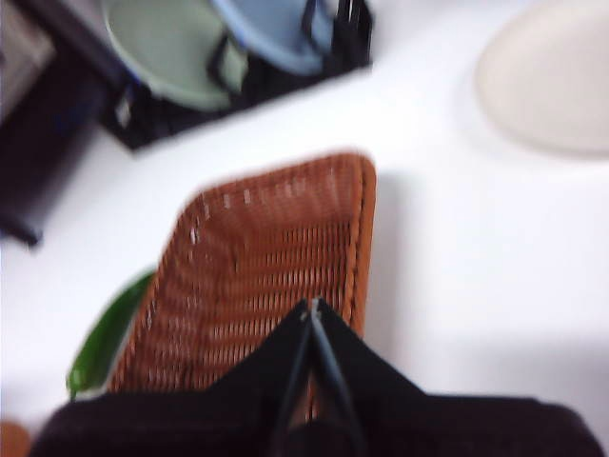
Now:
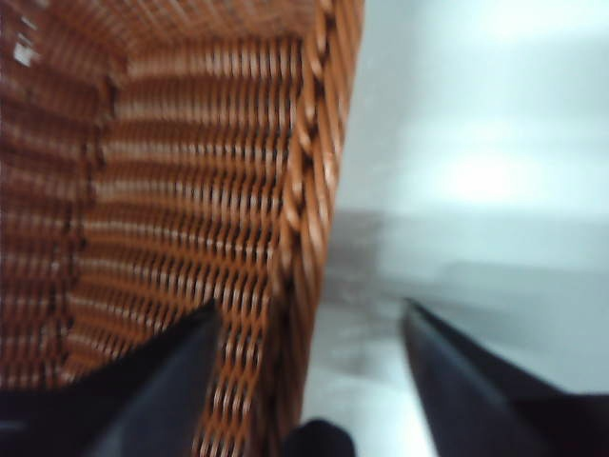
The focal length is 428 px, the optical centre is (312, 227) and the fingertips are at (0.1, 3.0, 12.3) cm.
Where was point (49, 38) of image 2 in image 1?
[206, 232]
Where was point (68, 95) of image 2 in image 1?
[211, 258]
